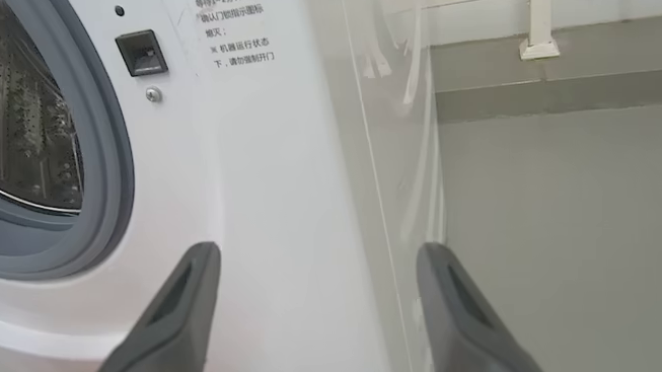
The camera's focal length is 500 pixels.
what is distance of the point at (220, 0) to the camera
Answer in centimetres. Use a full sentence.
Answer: The point at (220, 0) lies at roughly 19.6 cm from the camera.
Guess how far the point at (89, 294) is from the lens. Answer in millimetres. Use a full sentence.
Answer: Seen from the camera, the point at (89, 294) lies at a depth of 382 mm.
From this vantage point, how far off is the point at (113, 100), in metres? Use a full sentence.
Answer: The distance from the camera to the point at (113, 100) is 0.265 m.
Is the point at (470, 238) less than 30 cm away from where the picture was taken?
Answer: no
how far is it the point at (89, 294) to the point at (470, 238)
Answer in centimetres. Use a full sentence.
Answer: The direct distance between the point at (89, 294) and the point at (470, 238) works out to 52.1 cm.
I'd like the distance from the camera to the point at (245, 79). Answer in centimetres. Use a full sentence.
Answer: The distance from the camera to the point at (245, 79) is 21.5 cm.
